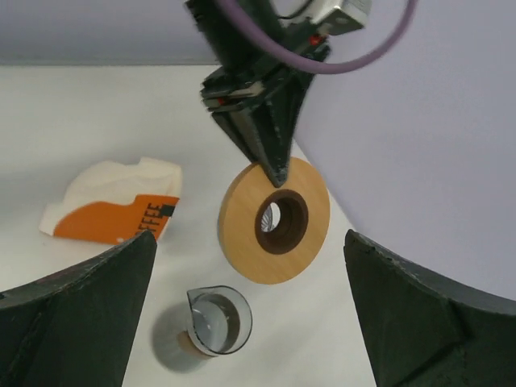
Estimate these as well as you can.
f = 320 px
- what's the forward distance to the round wooden disc seen at (271, 257) from the fingertips along the gripper's axis
Report lengths in metres. No need to be exact. Reply in plain English.
- Moving straight along its axis, the tool tip reaches the level of the round wooden disc seen at (271, 257) after 0.07 metres.
- Figure out whether the round wooden disc seen at (271, 257) lies left or right of the hand. Reply in plain English.
- The round wooden disc seen at (271, 257) is positioned to the gripper's right.
